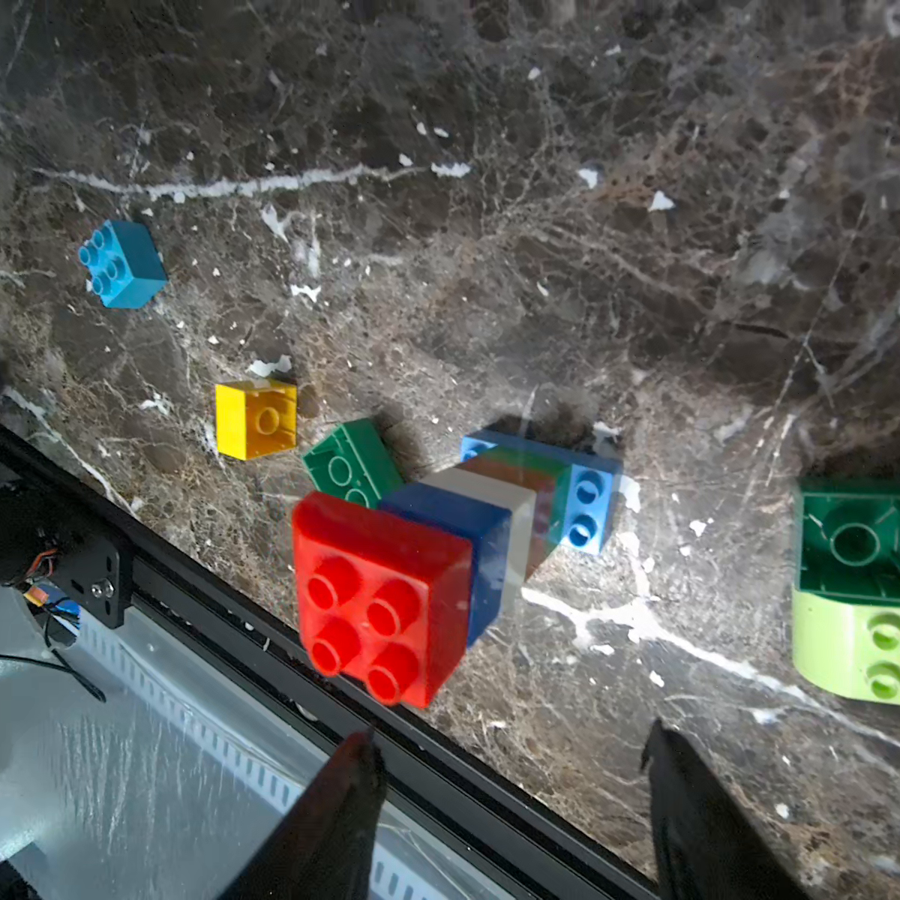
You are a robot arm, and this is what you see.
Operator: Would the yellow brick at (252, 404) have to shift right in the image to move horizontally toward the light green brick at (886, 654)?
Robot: yes
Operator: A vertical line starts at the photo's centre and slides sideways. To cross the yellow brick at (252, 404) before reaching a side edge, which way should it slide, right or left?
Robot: left
